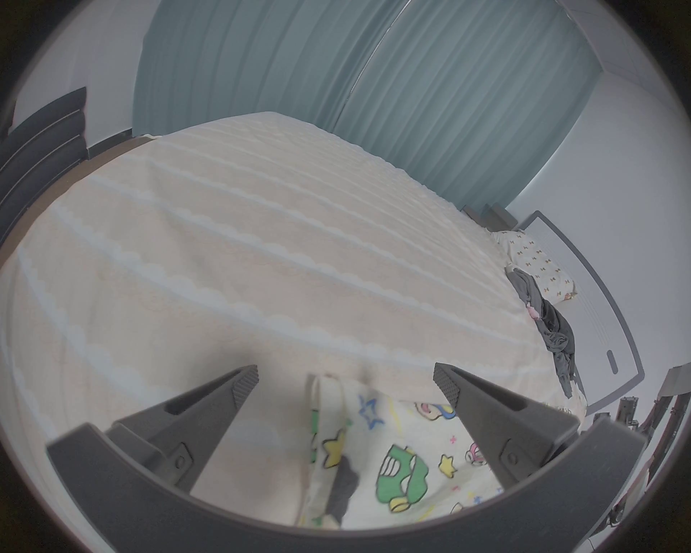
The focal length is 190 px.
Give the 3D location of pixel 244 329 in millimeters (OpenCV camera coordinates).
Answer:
(-74, 39, 125)

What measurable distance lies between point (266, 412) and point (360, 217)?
299 mm

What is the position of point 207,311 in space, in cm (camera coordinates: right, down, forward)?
(-10.2, 2.6, 11.9)

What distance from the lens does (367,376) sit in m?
0.145

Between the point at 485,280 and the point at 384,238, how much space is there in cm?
36.7

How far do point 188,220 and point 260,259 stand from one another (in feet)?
0.305

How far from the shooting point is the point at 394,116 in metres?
0.937

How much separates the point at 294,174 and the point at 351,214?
138mm

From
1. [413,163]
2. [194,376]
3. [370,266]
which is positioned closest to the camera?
[194,376]

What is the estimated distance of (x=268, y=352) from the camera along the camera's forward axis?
123mm

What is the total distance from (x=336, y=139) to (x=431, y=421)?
3.341 feet

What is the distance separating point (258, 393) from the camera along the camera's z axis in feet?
0.337

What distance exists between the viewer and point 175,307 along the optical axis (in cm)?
10.7

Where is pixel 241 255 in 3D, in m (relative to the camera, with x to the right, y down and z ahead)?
(-0.097, -0.020, 0.163)

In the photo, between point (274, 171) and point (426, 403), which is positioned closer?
point (426, 403)

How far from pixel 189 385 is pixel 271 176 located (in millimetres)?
307

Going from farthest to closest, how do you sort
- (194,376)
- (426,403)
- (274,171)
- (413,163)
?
(413,163) > (274,171) > (426,403) > (194,376)

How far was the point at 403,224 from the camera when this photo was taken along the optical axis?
39.6 cm

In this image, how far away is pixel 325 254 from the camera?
0.706 ft

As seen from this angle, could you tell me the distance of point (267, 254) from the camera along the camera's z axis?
0.583ft

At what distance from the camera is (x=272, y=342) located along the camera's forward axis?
129 millimetres

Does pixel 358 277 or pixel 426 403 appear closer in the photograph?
pixel 426 403
